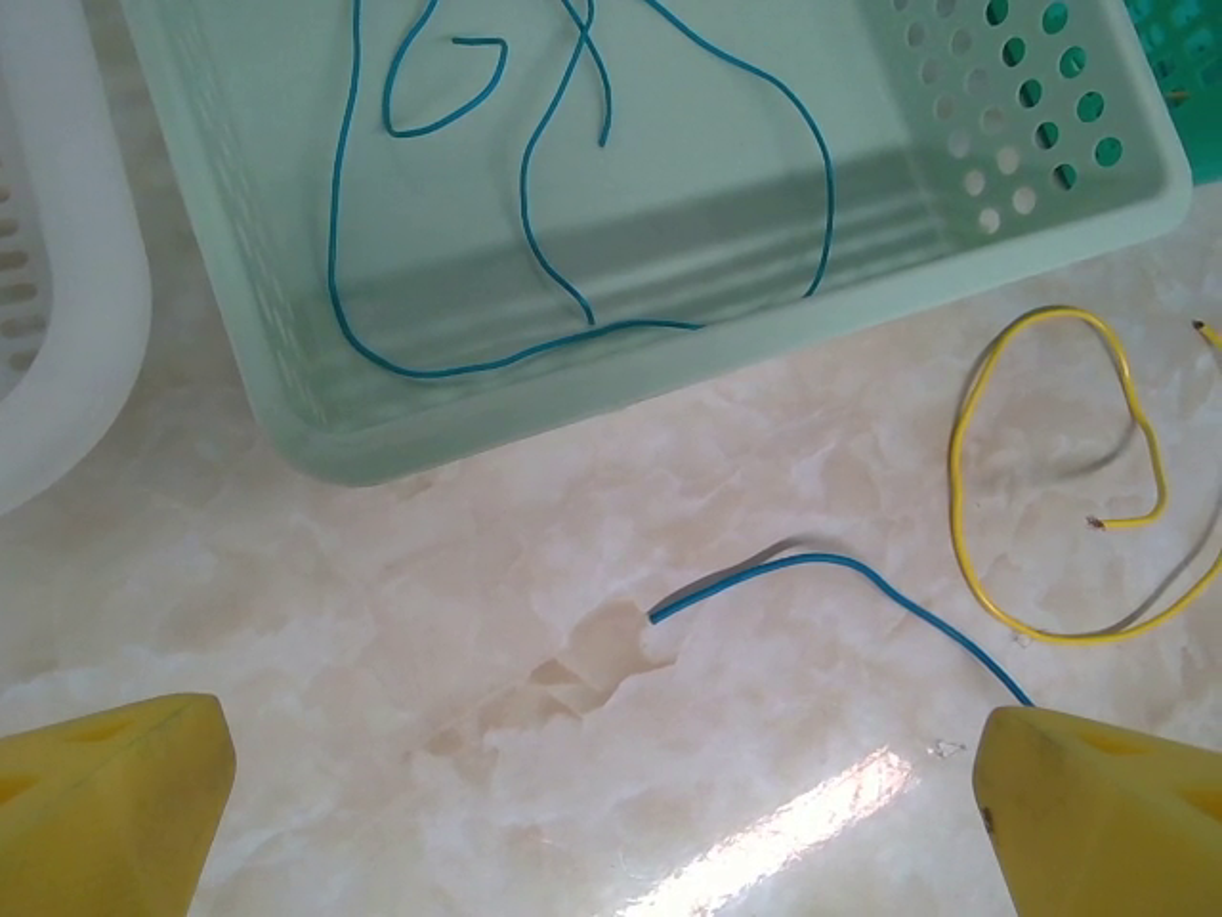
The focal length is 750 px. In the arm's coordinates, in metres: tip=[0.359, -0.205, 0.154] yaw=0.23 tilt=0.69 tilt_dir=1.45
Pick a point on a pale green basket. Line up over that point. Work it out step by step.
Pale green basket: at (573, 411)
Where the gripper would land: (477, 660)
Error right in the picture ≈ 0.009 m
Error up in the picture ≈ 0.055 m
Picture right, in the arm's axes = (cos(yaw), sin(yaw)) = (cos(0.23), sin(0.23)) = (0.974, 0.228)
Picture up, in the arm's axes = (-sin(yaw), cos(yaw)) = (-0.228, 0.974)
Move = error right · picture right + error up · picture up = 0.009 · (0.974, 0.228) + 0.055 · (-0.228, 0.974) = (-0.004, 0.056) m
New position = tip + move = (0.359, -0.205) + (-0.004, 0.056) = (0.355, -0.149) m
Length of the move = √((-0.004)² + 0.056²) = 0.056 m
Already lined up (within 0.02 m)? 0.056 ≥ 0.02, so no
